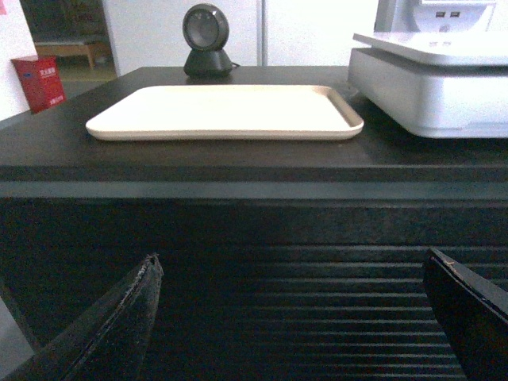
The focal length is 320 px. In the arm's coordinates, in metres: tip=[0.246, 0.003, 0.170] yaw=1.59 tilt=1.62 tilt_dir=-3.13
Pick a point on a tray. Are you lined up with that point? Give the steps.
Tray: pixel (313, 118)
Spot straight below the gripper: (283, 374)
Error right in the image ≈ 0.059 m
Error up in the image ≈ 0.326 m
Image right, in the arm's axes = (cos(yaw), sin(yaw)) = (cos(1.59), sin(1.59)) = (-0.019, 1.000)
Image up, in the arm's axes = (-sin(yaw), cos(yaw)) = (-1.000, -0.019)
Move = error right · image right + error up · image up = 0.059 · (-0.019, 1.000) + 0.326 · (-1.000, -0.019) = (-0.327, 0.053) m
New position = tip + move = (0.246, 0.003) + (-0.327, 0.053) = (-0.081, 0.056) m
Distance to move = √((-0.327)² + 0.053²) = 0.331 m
Lined up (within 0.02 m)? 0.331 ≥ 0.02, so no
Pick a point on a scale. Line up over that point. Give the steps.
Scale: pixel (440, 83)
Spot straight below the gripper: (283, 374)
Error right in the image ≈ 0.148 m
Error up in the image ≈ 0.210 m
Image right, in the arm's axes = (cos(yaw), sin(yaw)) = (cos(1.59), sin(1.59)) = (-0.019, 1.000)
Image up, in the arm's axes = (-sin(yaw), cos(yaw)) = (-1.000, -0.019)
Move = error right · image right + error up · image up = 0.148 · (-0.019, 1.000) + 0.210 · (-1.000, -0.019) = (-0.213, 0.144) m
New position = tip + move = (0.246, 0.003) + (-0.213, 0.144) = (0.033, 0.147) m
Distance to move = √((-0.213)² + 0.144²) = 0.257 m
Lined up to begin with (within 0.02 m)? 0.257 ≥ 0.02, so no
